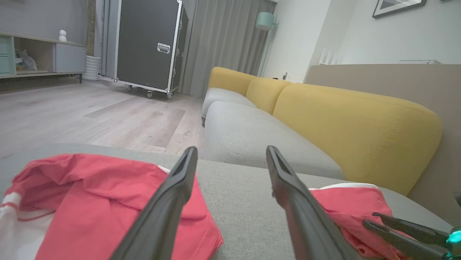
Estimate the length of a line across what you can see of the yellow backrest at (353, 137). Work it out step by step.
True span ≈ 40.2 cm
Endpoints: (344, 173), (365, 92)
Span in pixels = sqrt((365 - 344)^2 + (173 - 92)^2) = 84 px
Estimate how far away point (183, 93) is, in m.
3.475
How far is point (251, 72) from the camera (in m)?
3.531
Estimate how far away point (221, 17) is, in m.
3.136
